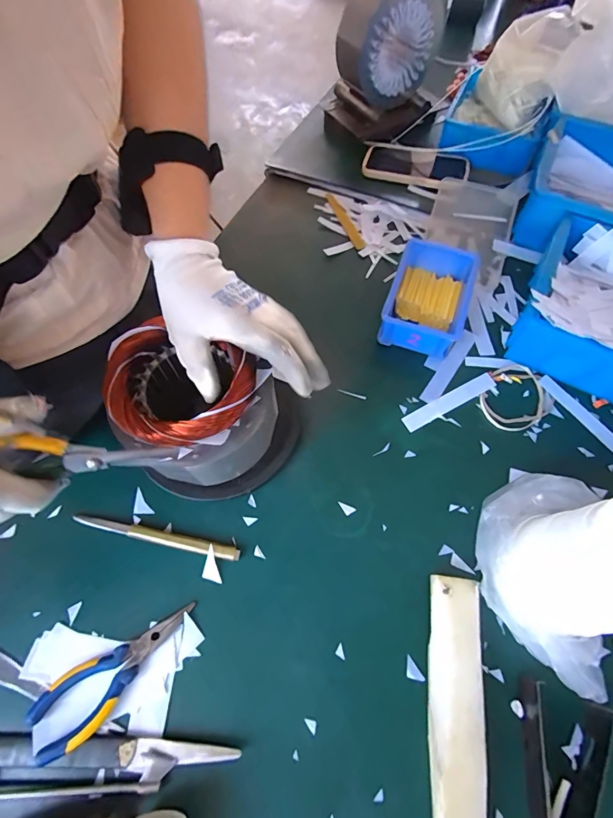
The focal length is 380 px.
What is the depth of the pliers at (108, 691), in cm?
34.4
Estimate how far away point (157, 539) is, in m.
0.401
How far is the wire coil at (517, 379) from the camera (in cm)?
46.7
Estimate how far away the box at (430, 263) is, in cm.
50.8
